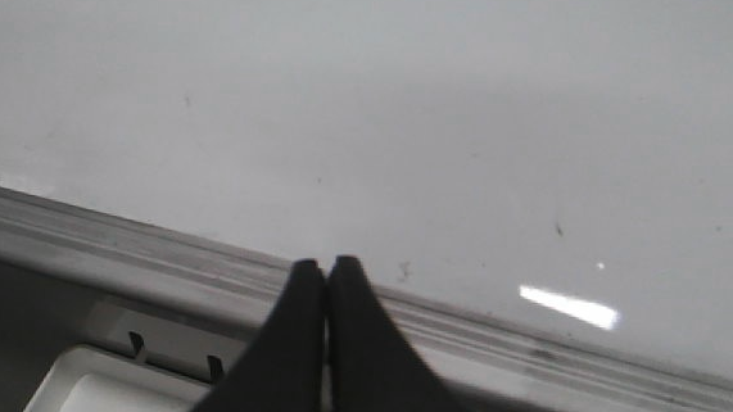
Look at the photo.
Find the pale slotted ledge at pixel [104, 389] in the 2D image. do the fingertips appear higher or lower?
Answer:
higher
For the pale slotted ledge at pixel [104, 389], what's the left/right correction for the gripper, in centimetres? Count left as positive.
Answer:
10.4
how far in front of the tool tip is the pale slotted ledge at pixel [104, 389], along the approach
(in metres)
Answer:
0.142
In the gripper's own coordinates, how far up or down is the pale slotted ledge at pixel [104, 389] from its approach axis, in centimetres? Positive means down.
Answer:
14.9
